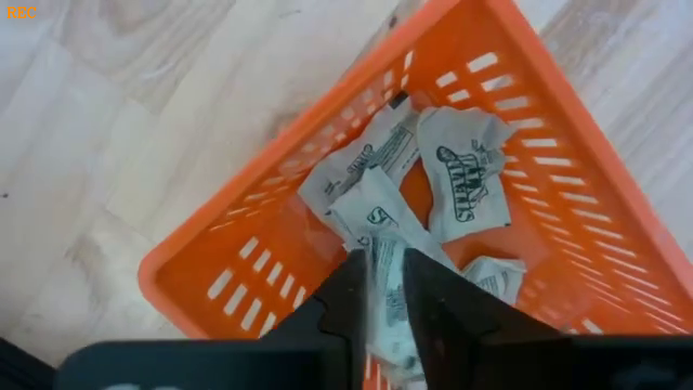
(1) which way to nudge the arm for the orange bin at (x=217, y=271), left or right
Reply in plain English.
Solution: Left, that's it.
